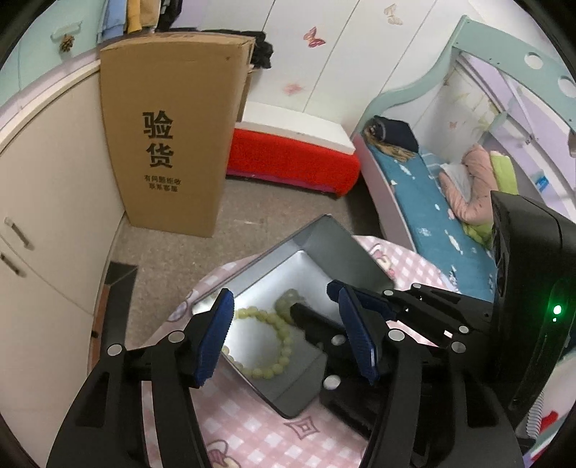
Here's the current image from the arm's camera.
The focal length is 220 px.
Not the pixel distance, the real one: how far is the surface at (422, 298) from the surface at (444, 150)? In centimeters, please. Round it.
Around 197 cm, point to point.

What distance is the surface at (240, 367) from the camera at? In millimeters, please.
Maybe 160 mm.

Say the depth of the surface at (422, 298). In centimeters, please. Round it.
14 cm.

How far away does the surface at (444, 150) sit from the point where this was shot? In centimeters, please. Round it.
142 cm, roughly.

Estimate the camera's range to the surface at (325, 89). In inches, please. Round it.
About 43 in.

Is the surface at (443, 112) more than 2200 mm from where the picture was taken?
nope

